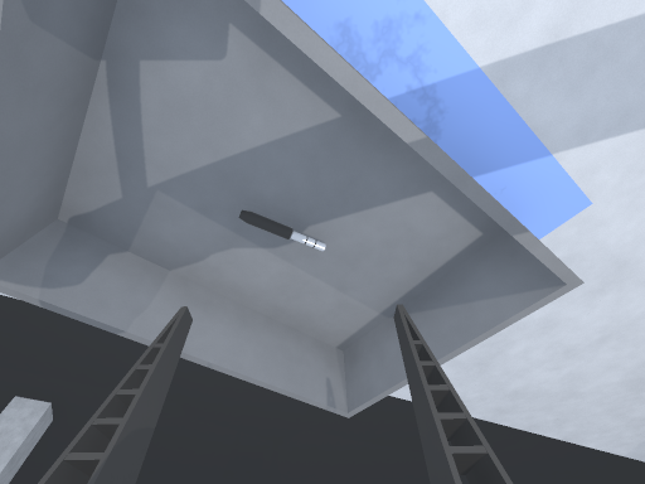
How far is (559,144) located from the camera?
0.196 meters

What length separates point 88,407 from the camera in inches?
76.26

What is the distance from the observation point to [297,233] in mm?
225

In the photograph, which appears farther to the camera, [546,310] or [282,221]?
[546,310]

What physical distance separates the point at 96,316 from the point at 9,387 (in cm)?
252.0

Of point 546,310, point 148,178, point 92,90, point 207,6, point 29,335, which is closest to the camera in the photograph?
point 207,6

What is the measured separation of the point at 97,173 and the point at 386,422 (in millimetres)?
2396

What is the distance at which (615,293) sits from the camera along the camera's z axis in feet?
0.912

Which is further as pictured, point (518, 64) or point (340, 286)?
point (340, 286)

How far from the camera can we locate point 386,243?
0.780ft

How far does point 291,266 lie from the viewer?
251mm

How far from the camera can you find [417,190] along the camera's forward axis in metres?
0.210

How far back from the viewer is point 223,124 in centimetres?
18.3

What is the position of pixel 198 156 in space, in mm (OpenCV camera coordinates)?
(-83, -57, 195)

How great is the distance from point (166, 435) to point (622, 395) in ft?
8.852

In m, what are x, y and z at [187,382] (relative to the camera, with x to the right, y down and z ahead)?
(-0.818, 0.849, 1.761)

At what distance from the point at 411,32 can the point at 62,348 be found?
83.44 inches
